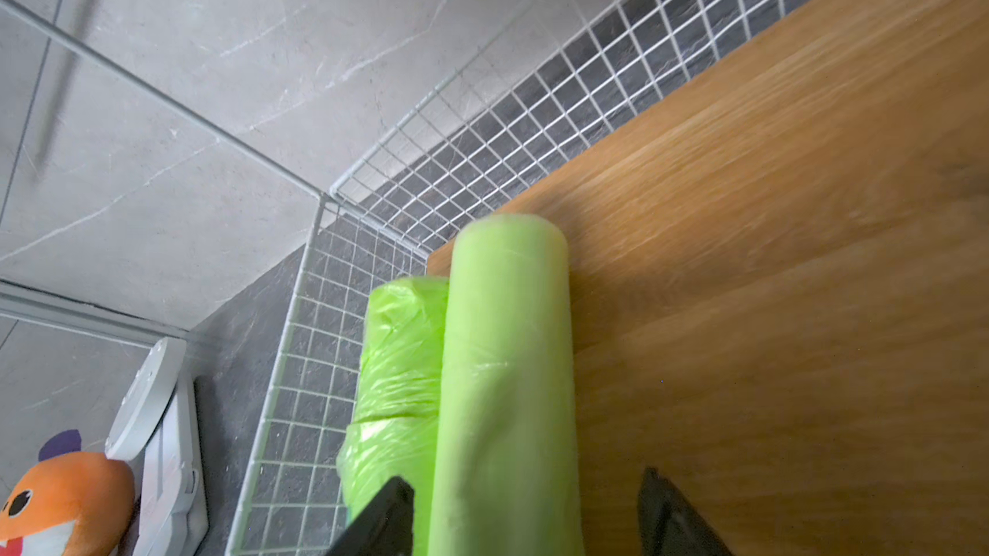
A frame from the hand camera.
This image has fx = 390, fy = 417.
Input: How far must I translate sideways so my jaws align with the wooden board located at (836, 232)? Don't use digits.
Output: right: nine centimetres
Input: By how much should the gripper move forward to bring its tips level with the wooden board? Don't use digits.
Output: five centimetres
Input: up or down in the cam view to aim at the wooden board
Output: up
